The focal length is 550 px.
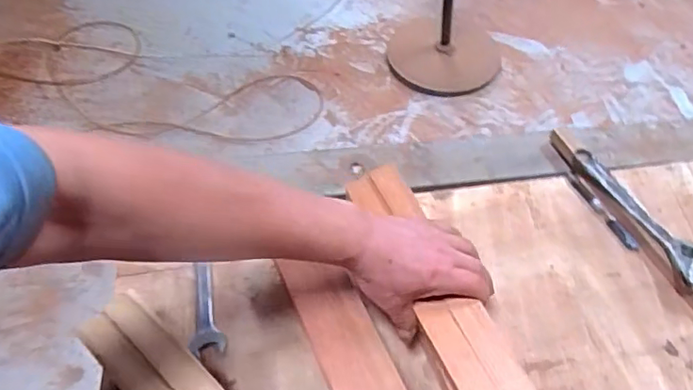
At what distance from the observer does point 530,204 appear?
68.5 centimetres

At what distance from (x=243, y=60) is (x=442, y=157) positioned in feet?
4.263

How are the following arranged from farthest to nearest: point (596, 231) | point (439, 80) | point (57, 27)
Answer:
point (57, 27) > point (439, 80) > point (596, 231)

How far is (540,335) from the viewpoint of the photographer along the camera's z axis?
588 millimetres

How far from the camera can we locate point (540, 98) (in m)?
1.818

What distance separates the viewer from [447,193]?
702mm

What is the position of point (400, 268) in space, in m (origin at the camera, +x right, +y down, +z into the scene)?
(0.050, 0.067, 0.490)

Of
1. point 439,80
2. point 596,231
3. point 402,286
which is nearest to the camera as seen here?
point 402,286

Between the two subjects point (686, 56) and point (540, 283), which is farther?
point (686, 56)

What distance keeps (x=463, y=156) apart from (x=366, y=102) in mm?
1074

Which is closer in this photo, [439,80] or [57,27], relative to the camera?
[439,80]

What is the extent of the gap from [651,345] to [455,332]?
252mm

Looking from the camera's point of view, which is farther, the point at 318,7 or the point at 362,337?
the point at 318,7

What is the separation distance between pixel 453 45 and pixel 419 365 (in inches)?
60.82

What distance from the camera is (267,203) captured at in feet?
1.392

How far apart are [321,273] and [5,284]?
120.1cm

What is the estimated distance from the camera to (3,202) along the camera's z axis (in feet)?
1.015

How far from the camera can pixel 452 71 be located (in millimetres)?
1846

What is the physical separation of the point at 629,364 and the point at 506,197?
247 mm

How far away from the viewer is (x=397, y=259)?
0.491m

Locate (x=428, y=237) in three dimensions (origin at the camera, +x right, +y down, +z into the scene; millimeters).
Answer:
(80, 41, 516)

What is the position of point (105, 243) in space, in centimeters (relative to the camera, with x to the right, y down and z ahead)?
(-15.0, 3.1, 37.6)

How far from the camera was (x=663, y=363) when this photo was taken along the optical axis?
55.5cm
